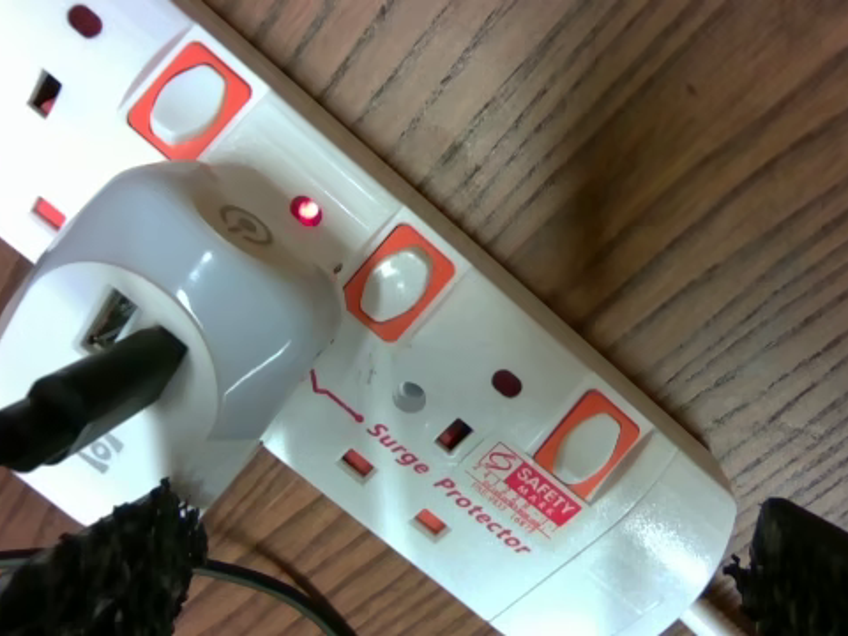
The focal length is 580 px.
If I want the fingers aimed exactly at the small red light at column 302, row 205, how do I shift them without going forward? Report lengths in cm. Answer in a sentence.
The lateral and vertical move bringing the gripper in line with the small red light at column 302, row 205 is 3.5 centimeters left and 4.4 centimeters up.

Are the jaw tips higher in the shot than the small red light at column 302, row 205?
No.

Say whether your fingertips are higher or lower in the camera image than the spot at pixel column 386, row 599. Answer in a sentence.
The fingertips are higher in the camera image.

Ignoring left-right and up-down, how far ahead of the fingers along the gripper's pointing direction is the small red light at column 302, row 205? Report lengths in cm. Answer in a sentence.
Along the tool axis, the small red light at column 302, row 205 sits beyond the tool tip by 4.1 centimeters.

